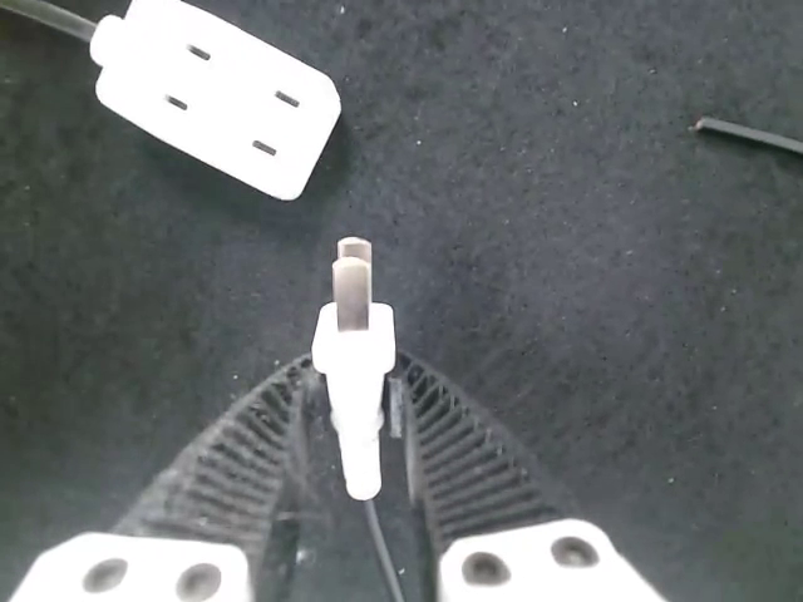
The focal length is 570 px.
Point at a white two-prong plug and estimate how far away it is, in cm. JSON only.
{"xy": [355, 337], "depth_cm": 11.3}
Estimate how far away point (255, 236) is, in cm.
14.9
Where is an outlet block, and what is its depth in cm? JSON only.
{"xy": [213, 94], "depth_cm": 12.6}
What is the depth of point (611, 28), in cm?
15.0
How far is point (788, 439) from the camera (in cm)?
16.0
